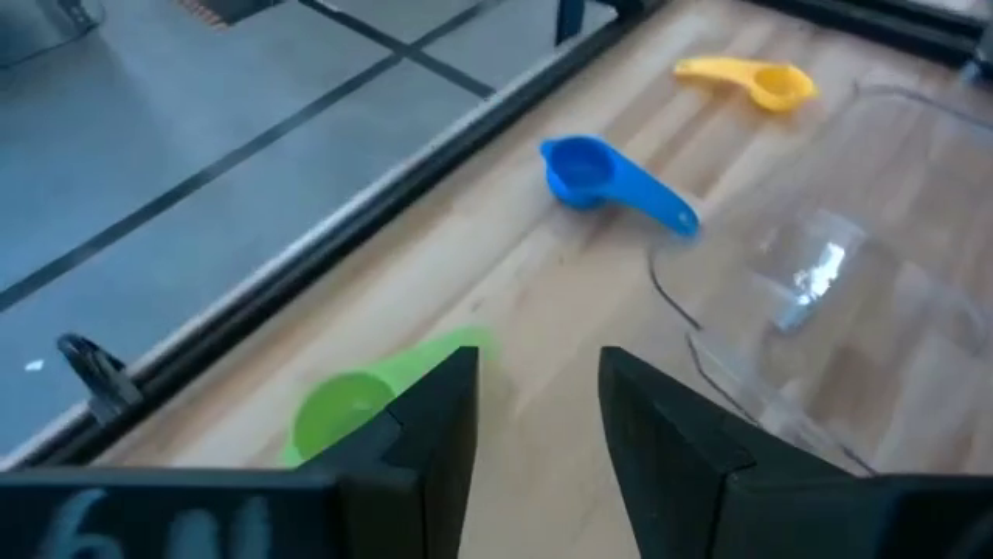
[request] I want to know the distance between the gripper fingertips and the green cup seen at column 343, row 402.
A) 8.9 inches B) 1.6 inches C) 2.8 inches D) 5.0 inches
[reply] A
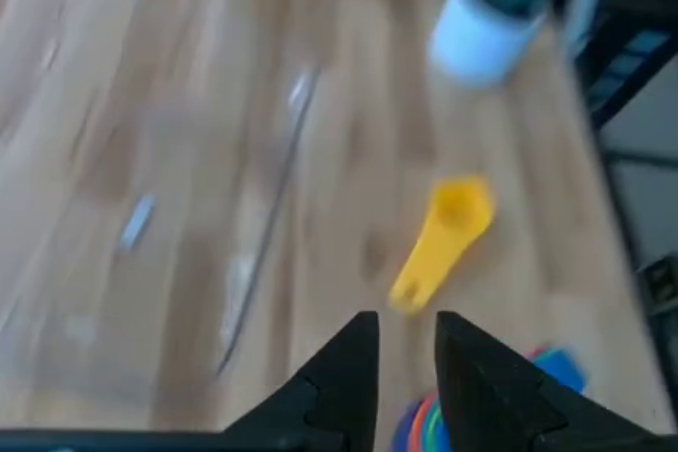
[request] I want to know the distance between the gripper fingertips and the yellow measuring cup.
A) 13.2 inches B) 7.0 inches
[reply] A
